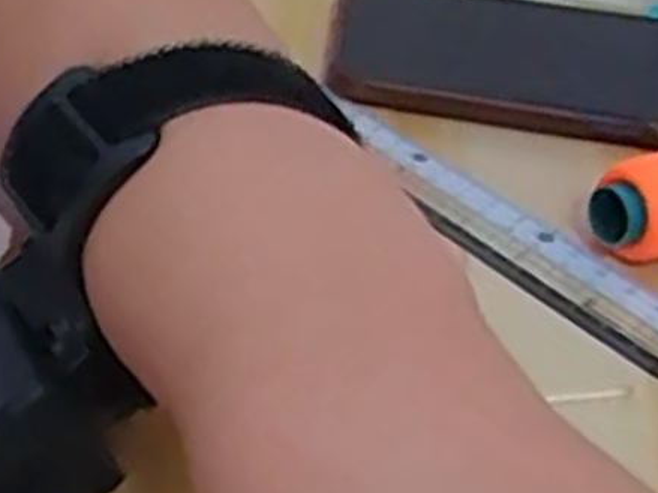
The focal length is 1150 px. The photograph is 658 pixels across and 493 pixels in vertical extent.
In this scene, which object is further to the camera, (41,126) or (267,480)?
(41,126)

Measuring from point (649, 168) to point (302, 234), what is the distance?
0.574 ft

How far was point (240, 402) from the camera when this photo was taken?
174 mm

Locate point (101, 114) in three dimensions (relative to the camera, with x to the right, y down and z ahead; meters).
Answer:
(-0.045, -0.026, 0.225)

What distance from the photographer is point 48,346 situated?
23.5cm

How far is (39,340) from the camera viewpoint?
0.235 meters

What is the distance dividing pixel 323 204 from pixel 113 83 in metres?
0.052

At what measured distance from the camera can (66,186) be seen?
0.722ft

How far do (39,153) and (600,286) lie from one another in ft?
0.600

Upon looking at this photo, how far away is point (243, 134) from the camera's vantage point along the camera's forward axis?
21.7cm

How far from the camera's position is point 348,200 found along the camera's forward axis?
21.0cm

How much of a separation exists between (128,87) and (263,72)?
0.089ft

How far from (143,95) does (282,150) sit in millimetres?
31

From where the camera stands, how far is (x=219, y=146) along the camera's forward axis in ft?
0.707

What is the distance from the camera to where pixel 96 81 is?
22.9cm

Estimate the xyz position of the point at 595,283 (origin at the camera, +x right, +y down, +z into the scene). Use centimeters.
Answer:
(7.7, 1.1, 34.5)

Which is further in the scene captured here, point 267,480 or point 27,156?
point 27,156

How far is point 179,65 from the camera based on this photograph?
228 millimetres

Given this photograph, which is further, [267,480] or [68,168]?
[68,168]

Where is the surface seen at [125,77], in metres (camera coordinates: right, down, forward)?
(-0.041, -0.034, 0.227)
